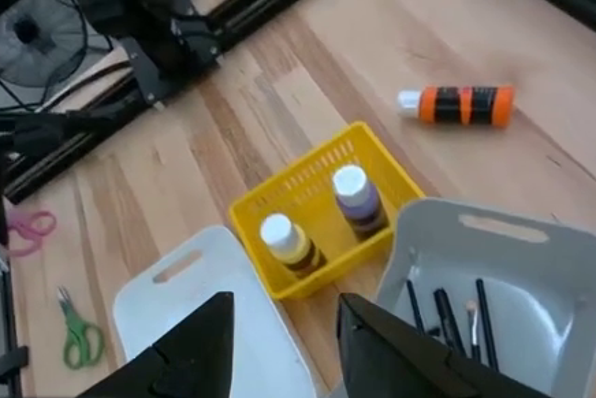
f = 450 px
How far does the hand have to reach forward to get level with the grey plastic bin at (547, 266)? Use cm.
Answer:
Close to 20.5 cm.
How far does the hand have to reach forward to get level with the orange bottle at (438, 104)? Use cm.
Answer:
Close to 34.1 cm.
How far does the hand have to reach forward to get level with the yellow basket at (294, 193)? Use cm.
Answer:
Close to 34.3 cm.
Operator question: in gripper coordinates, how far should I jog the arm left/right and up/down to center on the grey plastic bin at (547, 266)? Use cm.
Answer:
Move 21.4 cm to the right and 8.2 cm down.
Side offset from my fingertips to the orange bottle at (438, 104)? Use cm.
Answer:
It's 17.1 cm to the right.
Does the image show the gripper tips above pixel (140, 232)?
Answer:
No.
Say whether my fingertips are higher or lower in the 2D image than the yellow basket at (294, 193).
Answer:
The fingertips are lower in the 2D image.
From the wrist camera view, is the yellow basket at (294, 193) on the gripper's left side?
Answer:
No
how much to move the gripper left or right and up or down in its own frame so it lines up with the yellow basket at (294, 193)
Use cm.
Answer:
In the end effector's frame, pointing the fingers straight at the yellow basket at (294, 193) calls for a shift of 3.9 cm to the right and 6.4 cm down.
